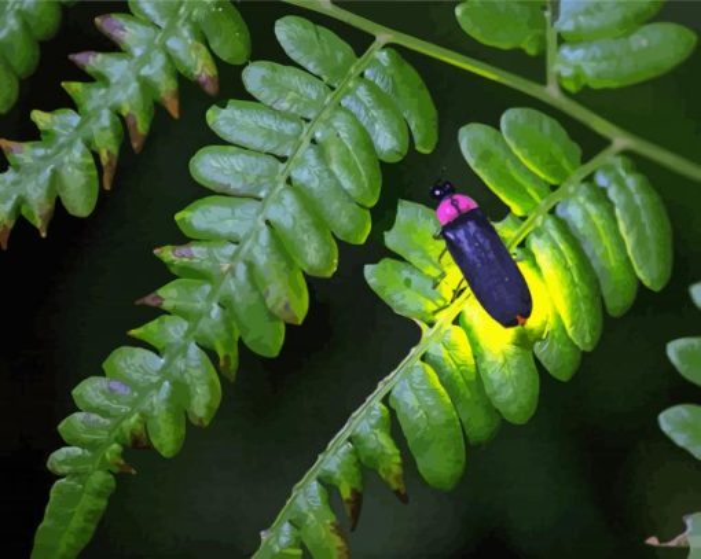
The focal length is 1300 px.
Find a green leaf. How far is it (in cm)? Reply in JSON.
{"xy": [639, 221], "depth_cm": 11.9}
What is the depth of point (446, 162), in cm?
14.1
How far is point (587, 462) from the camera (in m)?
0.145
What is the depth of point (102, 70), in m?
0.121
